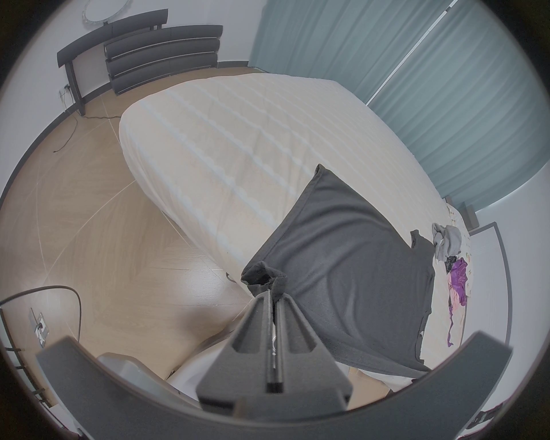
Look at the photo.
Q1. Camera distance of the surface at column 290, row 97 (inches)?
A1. 17.4 inches

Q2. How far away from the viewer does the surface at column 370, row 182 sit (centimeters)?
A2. 39.2 centimeters

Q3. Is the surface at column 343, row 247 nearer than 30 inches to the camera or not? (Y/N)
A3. Y

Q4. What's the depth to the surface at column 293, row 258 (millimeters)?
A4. 226 millimeters

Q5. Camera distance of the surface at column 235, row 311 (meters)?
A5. 0.533 meters

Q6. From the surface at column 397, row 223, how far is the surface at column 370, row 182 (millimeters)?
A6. 152 millimeters

